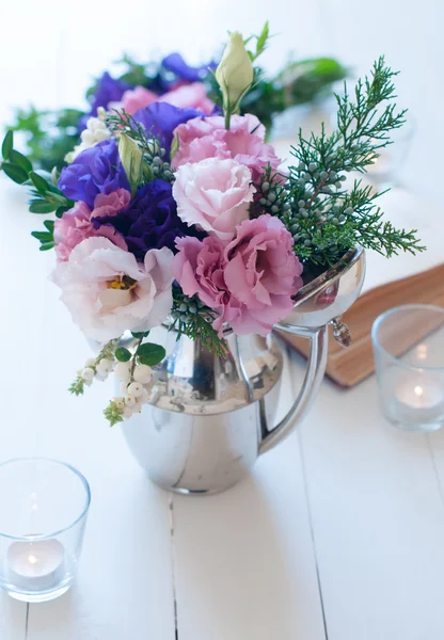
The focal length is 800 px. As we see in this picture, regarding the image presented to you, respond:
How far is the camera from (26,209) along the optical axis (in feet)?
3.74

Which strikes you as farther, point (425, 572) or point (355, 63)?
point (355, 63)

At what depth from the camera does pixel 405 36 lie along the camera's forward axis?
161 cm

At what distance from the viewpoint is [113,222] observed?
0.60 metres

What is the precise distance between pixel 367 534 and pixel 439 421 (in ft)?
0.55

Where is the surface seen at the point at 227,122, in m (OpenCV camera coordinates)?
(0.00, -0.16, 0.66)

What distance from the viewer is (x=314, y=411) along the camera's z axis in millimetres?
881

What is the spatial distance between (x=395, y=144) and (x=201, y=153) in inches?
24.3

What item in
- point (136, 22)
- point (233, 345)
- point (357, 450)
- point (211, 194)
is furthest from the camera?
point (136, 22)

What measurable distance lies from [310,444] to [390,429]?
0.09 metres

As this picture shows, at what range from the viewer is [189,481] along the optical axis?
768 millimetres

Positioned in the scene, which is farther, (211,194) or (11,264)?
(11,264)

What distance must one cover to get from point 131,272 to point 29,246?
1.85 ft

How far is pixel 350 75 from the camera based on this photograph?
136 cm

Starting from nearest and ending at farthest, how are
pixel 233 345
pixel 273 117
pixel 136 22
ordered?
pixel 233 345
pixel 273 117
pixel 136 22

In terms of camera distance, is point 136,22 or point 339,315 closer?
point 339,315

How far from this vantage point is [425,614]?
2.29ft

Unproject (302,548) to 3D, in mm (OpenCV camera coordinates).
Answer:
(75, 214, 749)

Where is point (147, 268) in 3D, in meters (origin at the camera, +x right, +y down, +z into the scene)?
(-0.05, -0.04, 0.57)

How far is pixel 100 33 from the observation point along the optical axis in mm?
1546

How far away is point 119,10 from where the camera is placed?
1.63 m

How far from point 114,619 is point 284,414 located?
0.29 meters

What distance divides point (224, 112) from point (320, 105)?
0.73 meters
